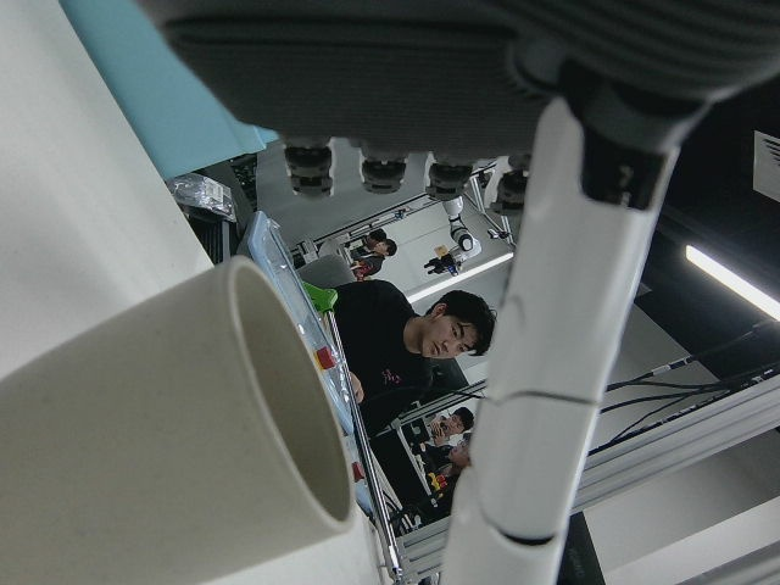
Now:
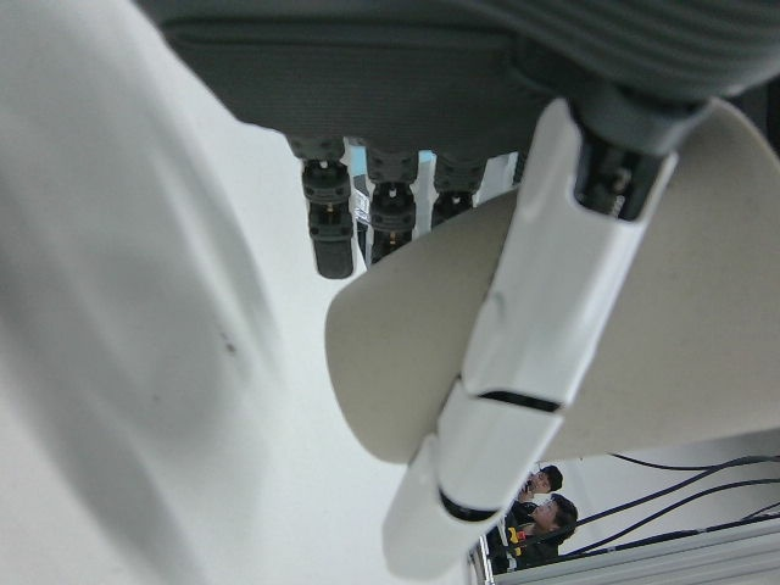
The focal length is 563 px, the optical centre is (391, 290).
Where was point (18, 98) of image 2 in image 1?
out of view
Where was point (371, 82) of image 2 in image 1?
on the gripper
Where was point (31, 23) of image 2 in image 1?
out of view
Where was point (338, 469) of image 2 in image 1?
hidden
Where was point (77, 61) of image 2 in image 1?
out of view
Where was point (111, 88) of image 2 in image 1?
out of view
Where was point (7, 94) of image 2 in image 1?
out of view
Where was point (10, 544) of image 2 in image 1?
out of view
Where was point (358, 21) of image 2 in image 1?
on the gripper
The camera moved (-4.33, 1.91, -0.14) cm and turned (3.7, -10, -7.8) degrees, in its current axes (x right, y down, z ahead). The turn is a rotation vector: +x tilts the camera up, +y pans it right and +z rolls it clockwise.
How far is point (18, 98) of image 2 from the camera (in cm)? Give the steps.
Match in image 1: out of view, so can't triangulate
Depth by eye ≈ 13.6 cm
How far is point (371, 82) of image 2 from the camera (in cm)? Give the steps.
Match in image 1: it moves with the camera, so can't triangulate
Depth by eye ≈ 8.2 cm
